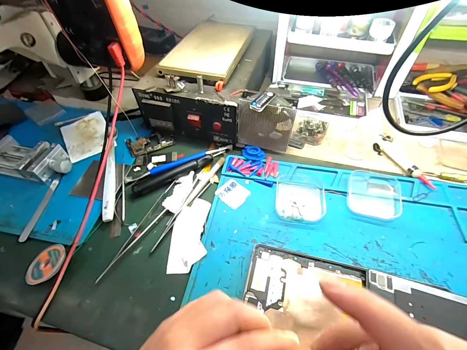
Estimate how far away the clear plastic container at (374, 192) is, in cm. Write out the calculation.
Endpoints: (346, 197), (401, 197)
Actual span: about 7.5 cm
Apparent span = 401 - 346 = 55 px
Focal length: about 240 px
Distance from the camera = focal length * actual span / apparent span = 240 * 7.5 / 55 = 32.7 cm
